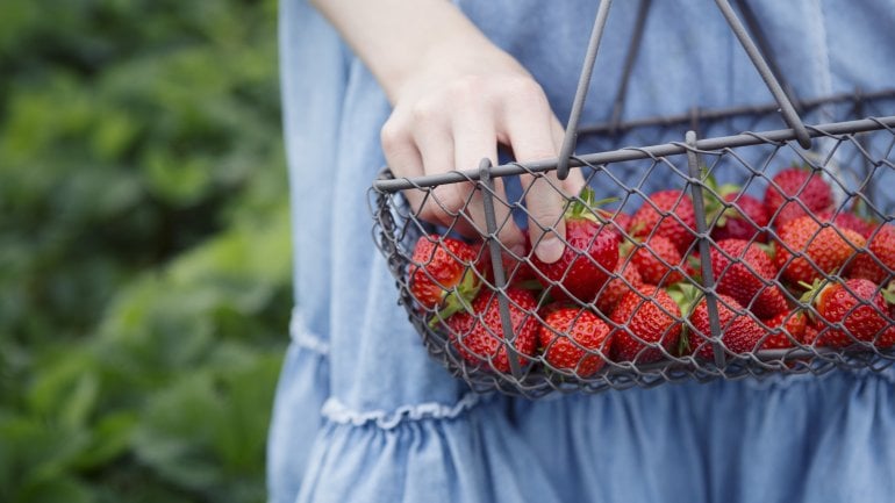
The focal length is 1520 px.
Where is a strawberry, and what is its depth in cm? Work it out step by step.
Pixel: (581, 254)
Edges: (568, 294), (592, 191)
Apparent size = sqrt((592 - 568)^2 + (294 - 191)^2) = 106 px
True size ≈ 5.0 cm
Depth = focal length * true size / apparent size = 1520 * 5.0 / 106 = 71.7 cm
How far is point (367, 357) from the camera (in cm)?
79.5
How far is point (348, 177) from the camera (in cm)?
82.8
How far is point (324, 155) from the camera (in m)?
0.898
